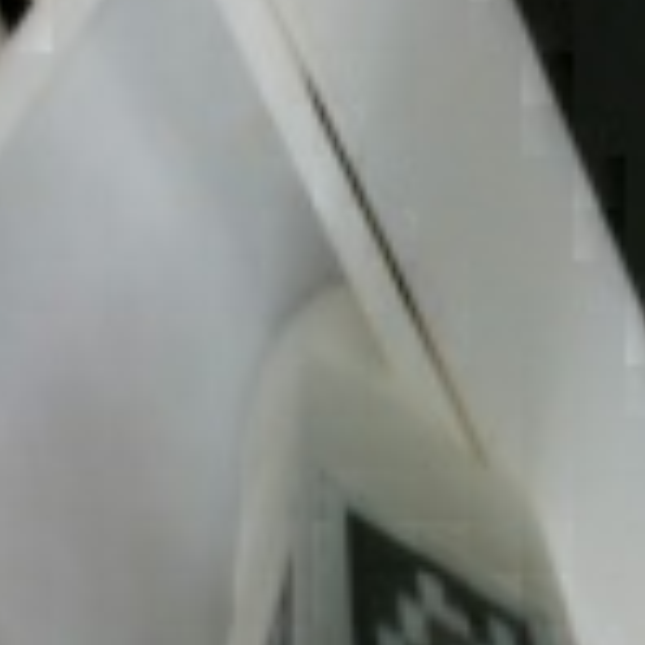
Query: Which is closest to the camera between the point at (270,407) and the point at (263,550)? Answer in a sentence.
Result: Pretty sure it's the point at (263,550).
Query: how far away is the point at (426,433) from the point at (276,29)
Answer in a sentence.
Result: My estimate is 3.1 cm.
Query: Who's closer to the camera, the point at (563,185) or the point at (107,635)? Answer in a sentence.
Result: The point at (563,185) is closest.
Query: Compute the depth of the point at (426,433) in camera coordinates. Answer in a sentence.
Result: The camera is 11.8 cm from the point at (426,433).
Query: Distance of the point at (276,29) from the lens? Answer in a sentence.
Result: Its depth is about 11.3 cm.
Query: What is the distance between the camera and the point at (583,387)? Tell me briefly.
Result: Maybe 11.9 cm.
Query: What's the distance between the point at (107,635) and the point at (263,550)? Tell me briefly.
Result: Straight line: 4.7 cm.
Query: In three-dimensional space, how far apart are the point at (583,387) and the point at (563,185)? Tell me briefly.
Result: Approximately 1.4 cm.
